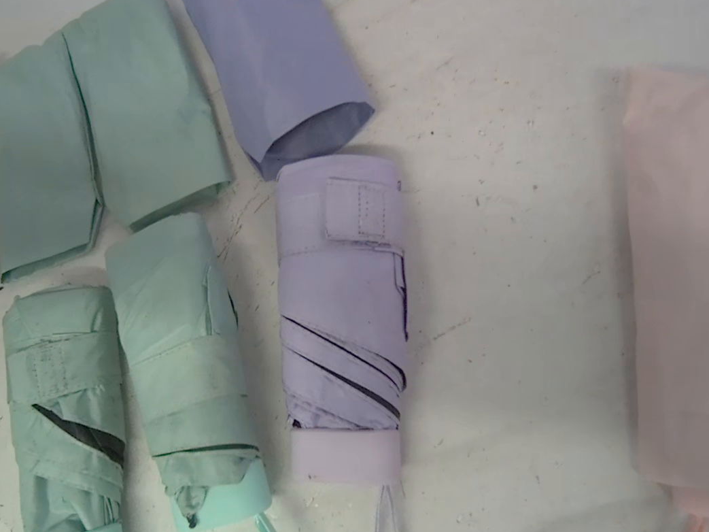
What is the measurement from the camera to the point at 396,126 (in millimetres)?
303

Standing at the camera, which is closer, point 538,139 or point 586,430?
point 586,430

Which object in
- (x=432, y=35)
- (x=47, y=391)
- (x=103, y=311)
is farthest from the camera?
(x=432, y=35)

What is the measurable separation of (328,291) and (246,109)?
0.127 metres

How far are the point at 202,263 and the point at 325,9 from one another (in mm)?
187

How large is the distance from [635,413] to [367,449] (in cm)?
12.6

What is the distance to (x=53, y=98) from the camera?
0.320 metres

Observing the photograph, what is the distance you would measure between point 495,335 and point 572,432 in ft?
0.178

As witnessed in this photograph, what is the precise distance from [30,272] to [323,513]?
252 millimetres

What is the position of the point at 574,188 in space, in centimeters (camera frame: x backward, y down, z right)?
(-27.7, -3.7, 11.5)

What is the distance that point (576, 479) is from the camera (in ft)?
0.747

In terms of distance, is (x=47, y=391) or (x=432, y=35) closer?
(x=47, y=391)

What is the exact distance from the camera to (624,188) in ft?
0.900

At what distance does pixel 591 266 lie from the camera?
0.857 feet

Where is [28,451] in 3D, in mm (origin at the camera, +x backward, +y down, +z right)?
(-215, 94, -177)

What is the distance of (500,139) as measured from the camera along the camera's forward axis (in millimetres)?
292

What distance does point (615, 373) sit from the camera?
24.2 cm

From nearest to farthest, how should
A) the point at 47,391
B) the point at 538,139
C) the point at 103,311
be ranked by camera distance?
the point at 47,391
the point at 103,311
the point at 538,139

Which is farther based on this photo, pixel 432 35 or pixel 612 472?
pixel 432 35

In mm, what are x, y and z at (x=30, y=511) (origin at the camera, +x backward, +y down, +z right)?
(-210, 123, -174)

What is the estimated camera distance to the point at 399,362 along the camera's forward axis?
235 mm

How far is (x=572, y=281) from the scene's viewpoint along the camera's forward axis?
0.852ft

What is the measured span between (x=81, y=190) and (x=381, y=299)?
0.732ft
